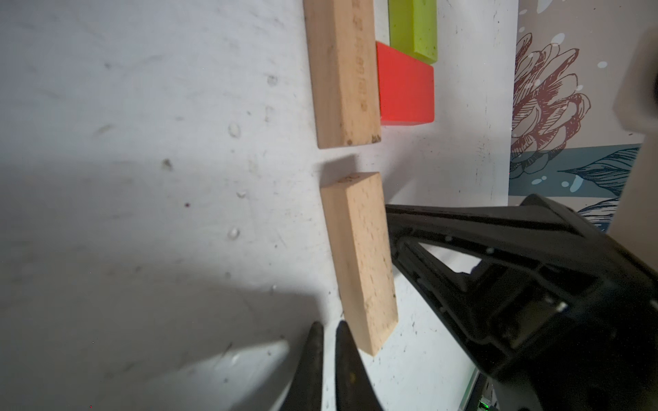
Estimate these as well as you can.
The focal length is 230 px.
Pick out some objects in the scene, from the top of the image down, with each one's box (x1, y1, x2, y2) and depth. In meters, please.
- lime green block: [389, 0, 437, 64], 0.116 m
- red block: [376, 42, 435, 125], 0.113 m

